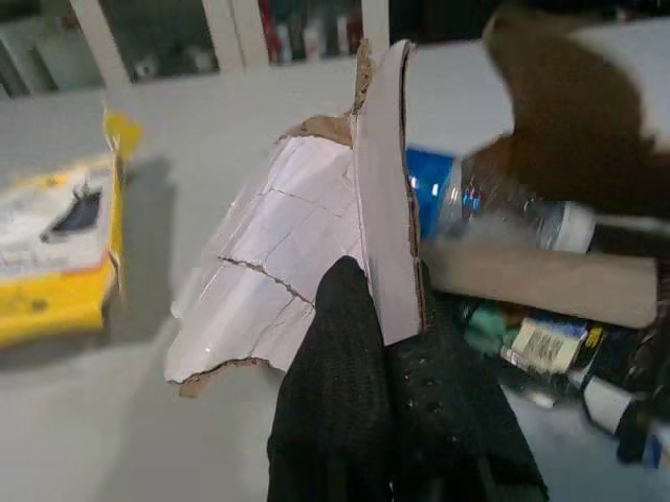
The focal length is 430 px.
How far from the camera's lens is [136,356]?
0.183 meters

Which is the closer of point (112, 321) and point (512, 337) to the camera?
point (512, 337)

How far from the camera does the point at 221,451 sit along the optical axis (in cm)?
14.4

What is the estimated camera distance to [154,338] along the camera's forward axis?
191 mm

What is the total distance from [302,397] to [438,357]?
0.021 meters

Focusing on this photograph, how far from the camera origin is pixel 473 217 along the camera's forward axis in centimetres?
18.4

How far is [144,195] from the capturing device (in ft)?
0.986

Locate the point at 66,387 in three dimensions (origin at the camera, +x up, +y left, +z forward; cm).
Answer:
(-5.7, 11.4, 17.3)

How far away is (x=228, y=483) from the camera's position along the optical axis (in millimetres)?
135

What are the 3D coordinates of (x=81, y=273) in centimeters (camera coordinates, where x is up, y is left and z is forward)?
(-1.0, 11.6, 18.7)

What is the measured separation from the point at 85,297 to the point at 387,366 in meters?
0.158

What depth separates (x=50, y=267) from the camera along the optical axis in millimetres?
193

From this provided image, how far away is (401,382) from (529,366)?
0.329 ft

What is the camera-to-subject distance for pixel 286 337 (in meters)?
0.119

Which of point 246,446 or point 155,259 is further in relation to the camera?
point 155,259

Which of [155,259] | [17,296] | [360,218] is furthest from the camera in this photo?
[155,259]

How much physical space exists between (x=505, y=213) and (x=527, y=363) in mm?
65
